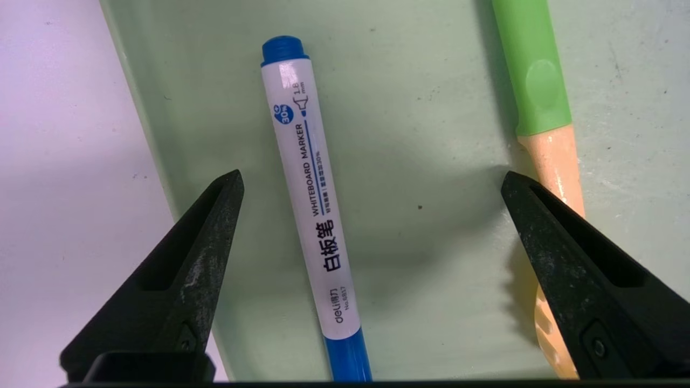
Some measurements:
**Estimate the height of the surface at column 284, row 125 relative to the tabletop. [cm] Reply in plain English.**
It's 1.5 cm up.

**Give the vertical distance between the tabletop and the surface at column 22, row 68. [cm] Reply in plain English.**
It's 0.0 cm up.

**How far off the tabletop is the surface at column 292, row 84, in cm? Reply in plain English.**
It's 1.6 cm up.

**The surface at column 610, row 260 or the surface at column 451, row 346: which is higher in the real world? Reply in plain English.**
The surface at column 610, row 260 is higher.

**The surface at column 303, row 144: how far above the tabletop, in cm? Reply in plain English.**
Its height is 1.5 cm.

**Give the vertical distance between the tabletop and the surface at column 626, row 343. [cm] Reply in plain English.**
Its height is 6.4 cm.

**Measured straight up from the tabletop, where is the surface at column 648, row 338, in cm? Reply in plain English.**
It's 6.7 cm up.

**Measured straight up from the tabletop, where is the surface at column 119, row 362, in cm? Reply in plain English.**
It's 8.0 cm up.

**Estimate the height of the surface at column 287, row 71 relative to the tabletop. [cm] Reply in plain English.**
Its height is 1.5 cm.

